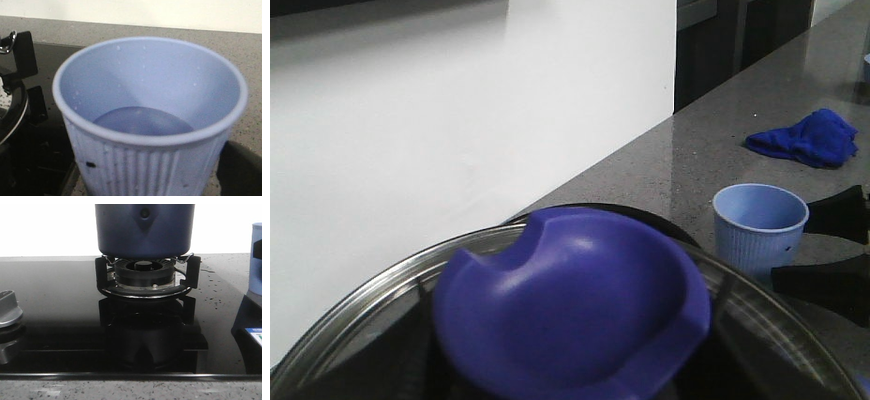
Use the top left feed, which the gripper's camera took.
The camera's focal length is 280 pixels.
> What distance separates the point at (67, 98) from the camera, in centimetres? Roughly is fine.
Depth: 12 cm.
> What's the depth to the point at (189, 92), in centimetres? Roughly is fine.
It's 15 cm away.
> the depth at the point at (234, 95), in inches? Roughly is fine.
I'd say 5 in.
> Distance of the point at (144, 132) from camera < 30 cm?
Yes.
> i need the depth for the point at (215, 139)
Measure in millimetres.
Somewhere near 98 mm.
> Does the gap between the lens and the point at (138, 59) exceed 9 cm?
Yes.
